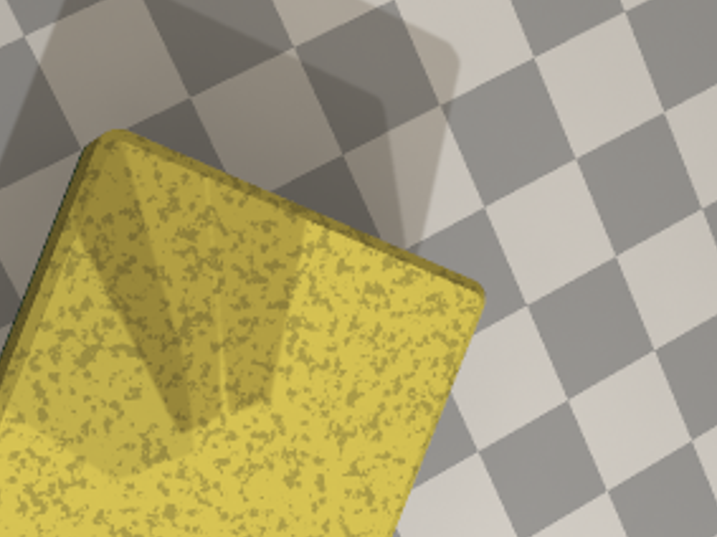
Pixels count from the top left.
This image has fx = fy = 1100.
Estimate the real-world distance between the sponge at column 160, row 467 and the surface at column 127, row 84. Answer in cm. Format: JSON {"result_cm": 7}
Estimate the real-world distance between the surface at column 444, row 363 and the surface at column 188, row 170. Answer in cm. Format: JSON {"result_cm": 5}
Estimate the real-world distance between the surface at column 130, row 340 and the surface at column 700, row 459. Answer in cm. Format: JSON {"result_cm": 14}
Estimate the real-world distance between the surface at column 373, row 219 and the surface at column 102, row 449. Answer in cm. Format: JSON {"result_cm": 8}
For this image, determine the depth of the sponge at column 160, row 467. Answer in cm. Format: JSON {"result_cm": 17}
